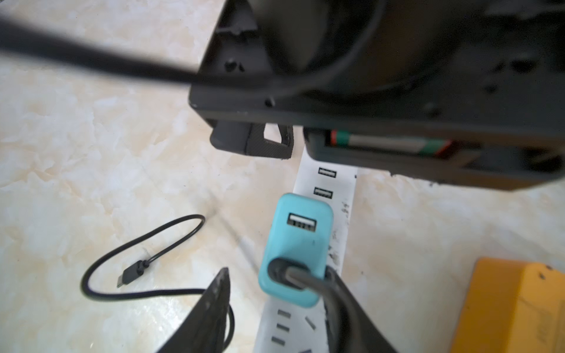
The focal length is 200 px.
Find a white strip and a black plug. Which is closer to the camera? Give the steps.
White strip: pixel (305, 337), depth ~ 11.0 cm
Black plug: pixel (132, 274), depth ~ 14.8 cm
Comparison: 11.0 < 14.8
Closer to the camera: white strip
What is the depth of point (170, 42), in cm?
22.6
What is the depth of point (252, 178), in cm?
16.8
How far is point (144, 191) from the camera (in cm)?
17.0
